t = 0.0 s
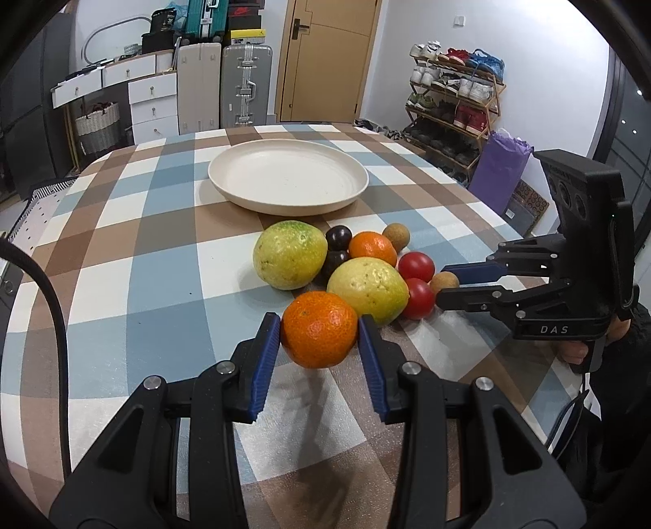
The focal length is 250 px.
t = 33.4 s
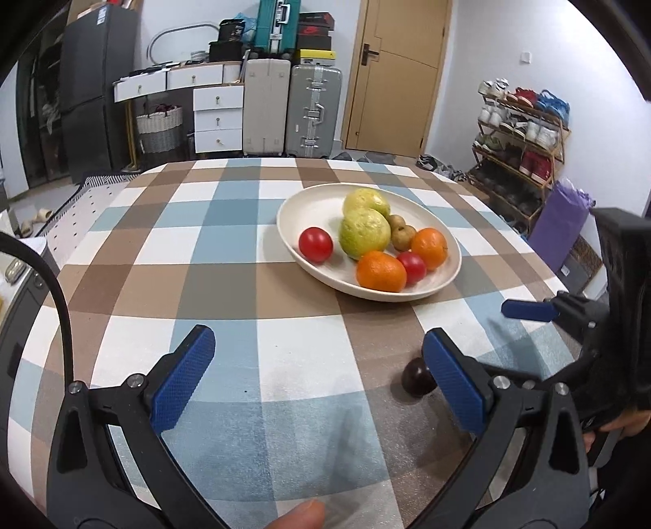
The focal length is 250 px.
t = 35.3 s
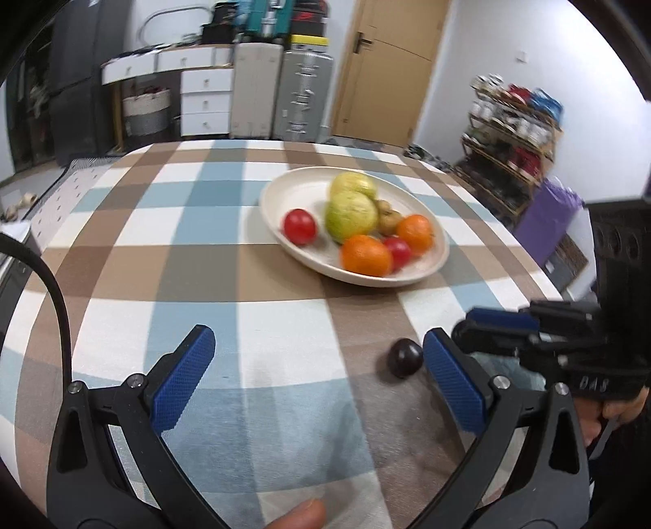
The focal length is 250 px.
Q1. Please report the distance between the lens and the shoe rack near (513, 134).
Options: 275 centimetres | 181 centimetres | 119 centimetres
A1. 119 centimetres

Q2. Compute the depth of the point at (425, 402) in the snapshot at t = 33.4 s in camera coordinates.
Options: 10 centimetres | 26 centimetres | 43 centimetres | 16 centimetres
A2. 16 centimetres

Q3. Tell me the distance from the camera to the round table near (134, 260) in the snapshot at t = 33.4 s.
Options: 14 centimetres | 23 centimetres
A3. 23 centimetres

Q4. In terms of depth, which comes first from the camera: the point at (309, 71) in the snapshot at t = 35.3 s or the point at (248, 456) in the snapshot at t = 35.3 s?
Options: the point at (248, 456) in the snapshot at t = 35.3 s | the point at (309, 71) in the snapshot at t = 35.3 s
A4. the point at (248, 456) in the snapshot at t = 35.3 s

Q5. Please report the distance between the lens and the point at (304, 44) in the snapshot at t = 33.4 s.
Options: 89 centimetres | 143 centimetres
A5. 143 centimetres

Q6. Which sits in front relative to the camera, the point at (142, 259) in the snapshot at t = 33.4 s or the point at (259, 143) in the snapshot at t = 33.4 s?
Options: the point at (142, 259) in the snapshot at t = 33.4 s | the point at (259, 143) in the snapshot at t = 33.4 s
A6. the point at (142, 259) in the snapshot at t = 33.4 s

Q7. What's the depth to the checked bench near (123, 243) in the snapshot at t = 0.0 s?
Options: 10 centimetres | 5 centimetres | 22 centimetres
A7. 22 centimetres

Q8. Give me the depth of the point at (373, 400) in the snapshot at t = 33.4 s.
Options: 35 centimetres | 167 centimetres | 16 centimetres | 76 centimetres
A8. 16 centimetres

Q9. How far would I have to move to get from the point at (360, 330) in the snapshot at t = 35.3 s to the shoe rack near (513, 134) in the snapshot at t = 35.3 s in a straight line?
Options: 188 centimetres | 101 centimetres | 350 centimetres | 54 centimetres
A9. 188 centimetres

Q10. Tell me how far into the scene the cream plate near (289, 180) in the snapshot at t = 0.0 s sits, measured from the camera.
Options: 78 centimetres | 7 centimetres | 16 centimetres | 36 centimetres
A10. 36 centimetres

